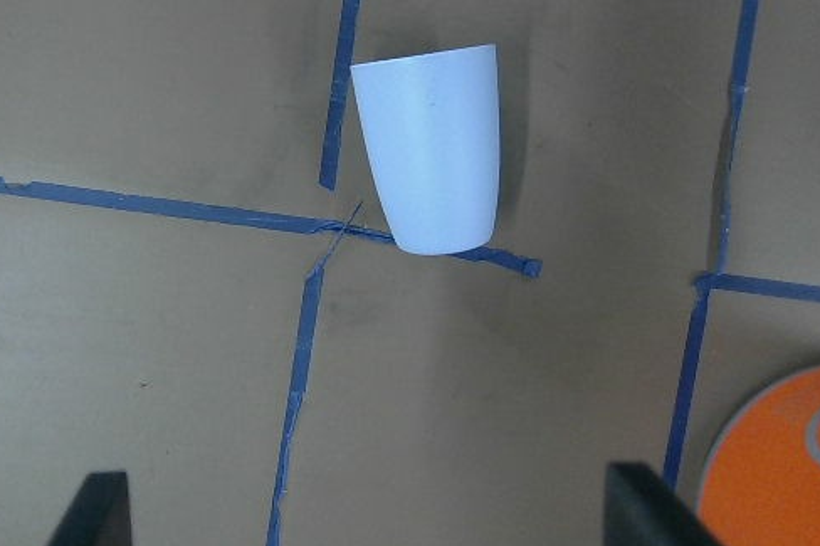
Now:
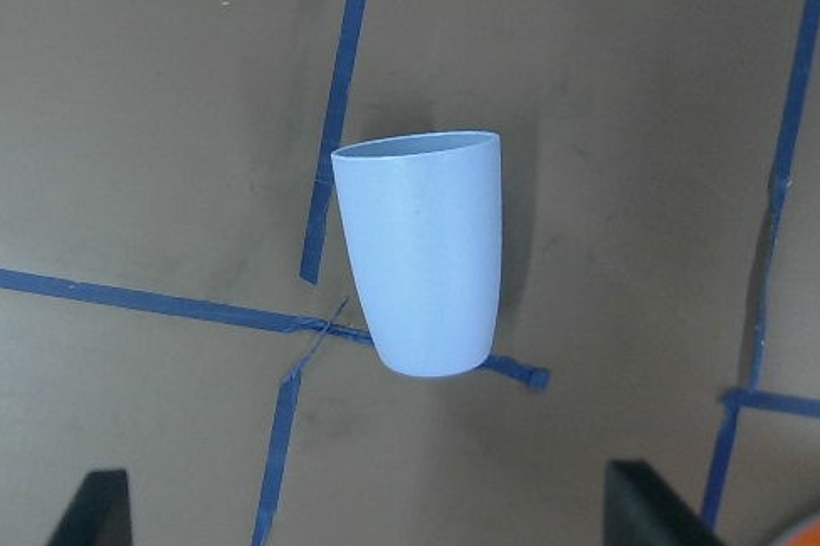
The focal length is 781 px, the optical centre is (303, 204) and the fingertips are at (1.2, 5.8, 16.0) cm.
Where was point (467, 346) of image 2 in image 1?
[474, 228]
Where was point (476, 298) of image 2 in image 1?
[482, 181]
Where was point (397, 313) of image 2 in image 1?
[412, 199]
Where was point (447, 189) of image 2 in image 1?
[456, 82]
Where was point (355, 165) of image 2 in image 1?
[372, 69]
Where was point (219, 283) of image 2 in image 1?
[248, 191]
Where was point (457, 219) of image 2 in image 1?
[459, 112]
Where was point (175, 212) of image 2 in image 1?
[208, 130]
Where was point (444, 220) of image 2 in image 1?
[448, 114]
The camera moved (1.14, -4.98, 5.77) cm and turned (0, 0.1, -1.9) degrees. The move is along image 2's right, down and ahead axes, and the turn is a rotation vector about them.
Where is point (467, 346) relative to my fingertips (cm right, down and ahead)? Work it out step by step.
Match in image 1: (474, 228)
Lens distortion: small
Without the rotation = (474, 228) rotated by (0, -0.1, 1.9) degrees = (472, 234)
Parallax in y = 234 - 346 = -112 px
Pixels from centre = 234 - 204 = 30 px
Depth = (focal length * move down - pixels from centre * move ahead) / parallax = (781 * (-4.98) - 30 * 5.77) / (-112) = (-3889.38 - 173.1) / (-112) = -4062.48 / (-112) = 36.3 cm
Right of the camera = (x - centre x) * depth / focal length = (467 - 303) * 36.3 / 781 = 7.6 cm
Down from the camera = (y - centre y) * depth / focal length = (346 - 204) * 36.3 / 781 = 6.6 cm
Offset = (right, down, depth) - fingertips = (7.6, 6.6, 36.3) - (1.2, 5.8, 16.0) = (6.4, 0.8, 20.3) cm
Between the fingers? no
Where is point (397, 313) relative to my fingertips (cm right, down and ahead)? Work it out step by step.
Match in image 1: (412, 199)
Lens distortion: small
Without the rotation = (412, 199) rotated by (0, -0.1, 1.9) degrees = (411, 203)
Parallax in y = 203 - 313 = -110 px
Pixels from centre = 203 - 204 = -1 px
Depth = (focal length * move down - pixels from centre * move ahead) / parallax = (781 * (-4.98) - (-1) * 5.77) / (-110) = (-3889.38 - (-5.77)) / (-110) = -3883.61 / (-110) = 35.3 cm
Right of the camera = (x - centre x) * depth / focal length = (397 - 303) * 35.3 / 781 = 4.2 cm
Down from the camera = (y - centre y) * depth / focal length = (313 - 204) * 35.3 / 781 = 4.9 cm
Offset = (right, down, depth) - fingertips = (4.2, 4.9, 35.3) - (1.2, 5.8, 16.0) = (3.0, -0.9, 19.3) cm
Between the fingers? no
